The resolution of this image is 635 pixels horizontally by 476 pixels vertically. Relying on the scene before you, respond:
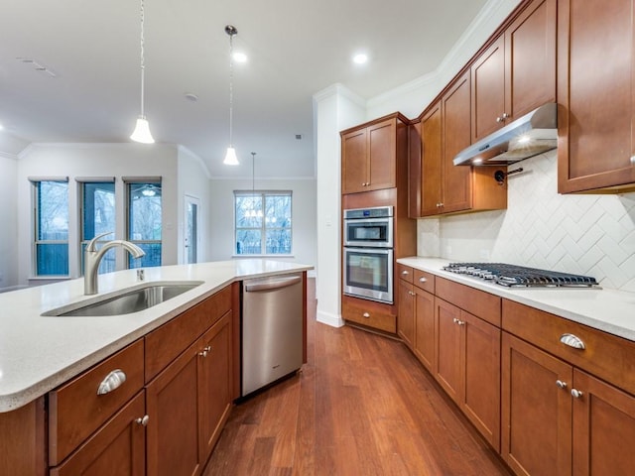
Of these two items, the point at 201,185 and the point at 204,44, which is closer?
the point at 204,44

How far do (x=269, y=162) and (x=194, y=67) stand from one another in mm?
3670

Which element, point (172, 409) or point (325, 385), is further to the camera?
point (325, 385)

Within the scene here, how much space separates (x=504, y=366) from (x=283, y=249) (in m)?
6.43

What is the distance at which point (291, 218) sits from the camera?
288 inches

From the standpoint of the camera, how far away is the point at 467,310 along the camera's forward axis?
1.54 metres

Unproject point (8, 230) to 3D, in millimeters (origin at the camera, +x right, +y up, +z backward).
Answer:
(-6064, 146, -5188)

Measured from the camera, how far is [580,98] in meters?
1.15

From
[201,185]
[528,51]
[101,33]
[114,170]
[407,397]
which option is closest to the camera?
[528,51]

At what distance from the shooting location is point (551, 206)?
1.65 m

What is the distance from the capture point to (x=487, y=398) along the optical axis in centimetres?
134

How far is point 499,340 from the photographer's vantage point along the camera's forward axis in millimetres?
1273

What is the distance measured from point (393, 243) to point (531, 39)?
1837 millimetres

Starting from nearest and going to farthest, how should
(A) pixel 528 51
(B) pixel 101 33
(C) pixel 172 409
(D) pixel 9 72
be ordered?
(C) pixel 172 409 < (A) pixel 528 51 < (B) pixel 101 33 < (D) pixel 9 72

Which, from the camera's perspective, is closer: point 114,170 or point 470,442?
point 470,442

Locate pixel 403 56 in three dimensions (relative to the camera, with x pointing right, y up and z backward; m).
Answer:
(0.91, 1.93, -2.80)

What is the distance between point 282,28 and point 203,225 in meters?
5.42

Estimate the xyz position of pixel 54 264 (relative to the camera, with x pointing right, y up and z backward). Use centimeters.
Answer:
(-552, -55, -554)

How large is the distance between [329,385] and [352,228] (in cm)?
173

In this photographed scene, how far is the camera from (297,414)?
1.72m

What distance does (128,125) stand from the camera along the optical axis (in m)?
4.60

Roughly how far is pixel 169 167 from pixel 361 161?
428 centimetres

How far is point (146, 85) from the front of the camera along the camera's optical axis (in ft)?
11.0
